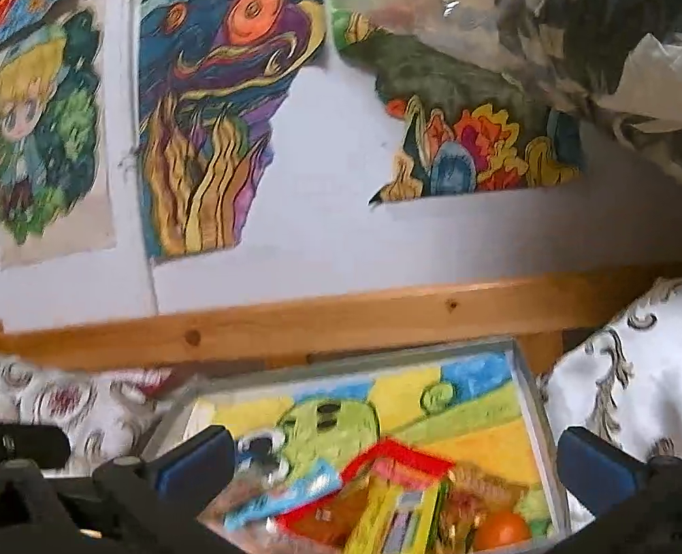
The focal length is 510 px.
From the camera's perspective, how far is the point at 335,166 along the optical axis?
1.824ft

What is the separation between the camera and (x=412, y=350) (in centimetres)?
48.9

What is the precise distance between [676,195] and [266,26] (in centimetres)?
51.4

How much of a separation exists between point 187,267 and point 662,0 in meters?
0.559

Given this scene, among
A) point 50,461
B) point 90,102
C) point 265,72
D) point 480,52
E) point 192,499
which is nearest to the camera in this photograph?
point 192,499

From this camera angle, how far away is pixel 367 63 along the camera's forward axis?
0.530 metres

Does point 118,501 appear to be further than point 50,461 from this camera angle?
No

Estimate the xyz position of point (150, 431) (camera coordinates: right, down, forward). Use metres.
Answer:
(-0.196, 0.152, 0.470)

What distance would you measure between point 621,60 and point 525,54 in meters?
0.079

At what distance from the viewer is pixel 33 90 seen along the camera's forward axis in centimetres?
62.6

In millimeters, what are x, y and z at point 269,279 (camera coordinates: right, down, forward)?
(-83, 2, 588)

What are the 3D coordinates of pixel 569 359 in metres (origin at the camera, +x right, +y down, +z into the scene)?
(0.194, 0.070, 0.398)

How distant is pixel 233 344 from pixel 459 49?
36.7 centimetres

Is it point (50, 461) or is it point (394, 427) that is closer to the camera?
point (50, 461)

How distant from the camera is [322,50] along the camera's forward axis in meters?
0.539

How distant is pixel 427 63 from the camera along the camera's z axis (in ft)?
1.693

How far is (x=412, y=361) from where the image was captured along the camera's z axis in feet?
1.608

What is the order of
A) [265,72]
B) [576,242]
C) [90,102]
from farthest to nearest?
[90,102] → [265,72] → [576,242]

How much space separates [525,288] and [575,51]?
0.829 ft

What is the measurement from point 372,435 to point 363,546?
16.7 cm

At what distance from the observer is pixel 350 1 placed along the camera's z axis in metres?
0.518

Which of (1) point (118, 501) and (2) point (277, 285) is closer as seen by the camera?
(1) point (118, 501)

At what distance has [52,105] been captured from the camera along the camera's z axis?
2.039 feet
